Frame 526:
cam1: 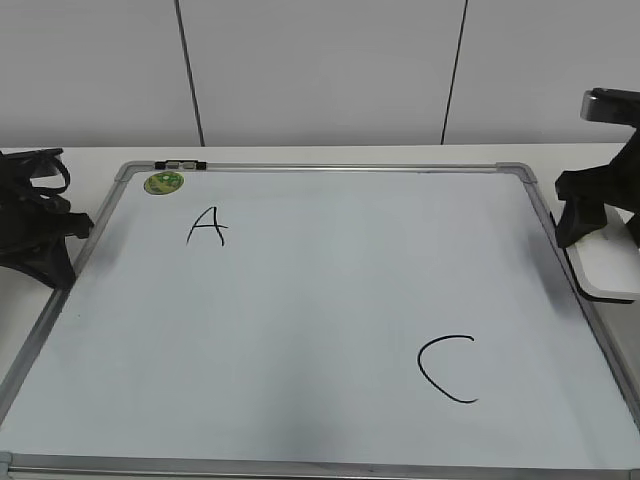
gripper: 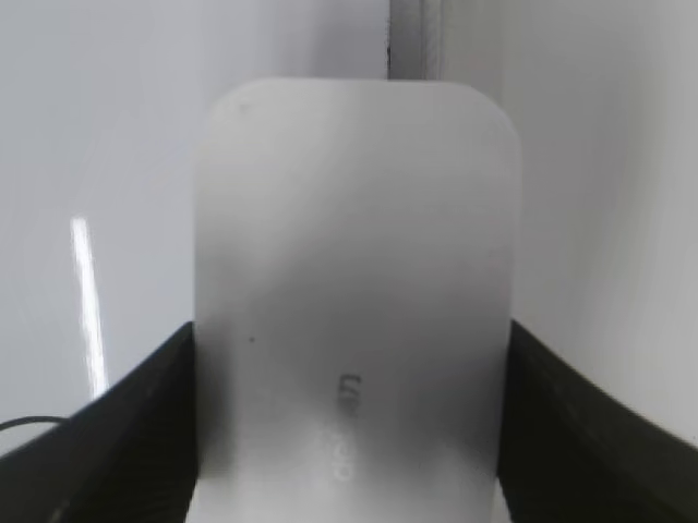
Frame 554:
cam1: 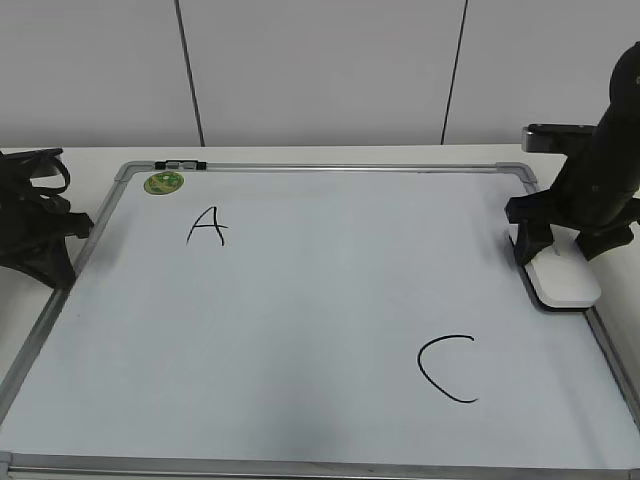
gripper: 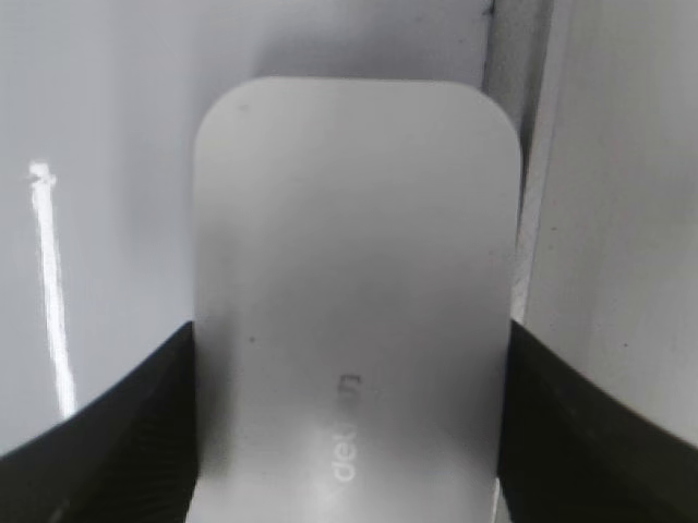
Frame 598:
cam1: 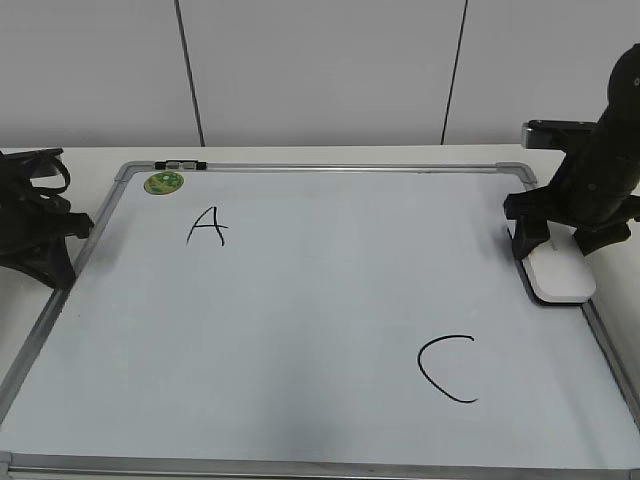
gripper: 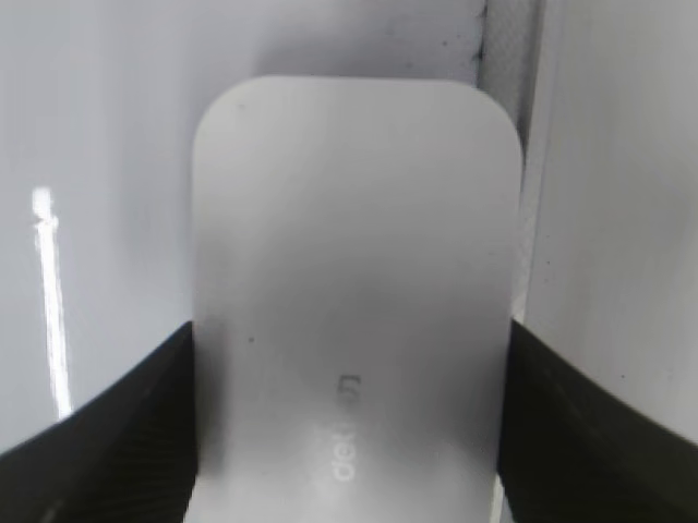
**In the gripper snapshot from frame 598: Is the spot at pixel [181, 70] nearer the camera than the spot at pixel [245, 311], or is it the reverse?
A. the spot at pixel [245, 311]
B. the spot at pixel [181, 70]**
A

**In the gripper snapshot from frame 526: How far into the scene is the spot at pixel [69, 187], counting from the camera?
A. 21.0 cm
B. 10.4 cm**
A

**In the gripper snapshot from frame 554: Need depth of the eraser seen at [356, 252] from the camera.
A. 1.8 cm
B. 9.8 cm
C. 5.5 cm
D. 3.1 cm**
B

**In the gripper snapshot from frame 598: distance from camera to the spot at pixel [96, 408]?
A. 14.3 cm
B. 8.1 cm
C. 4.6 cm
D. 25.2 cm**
B

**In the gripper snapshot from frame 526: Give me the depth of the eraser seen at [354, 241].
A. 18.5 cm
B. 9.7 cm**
B

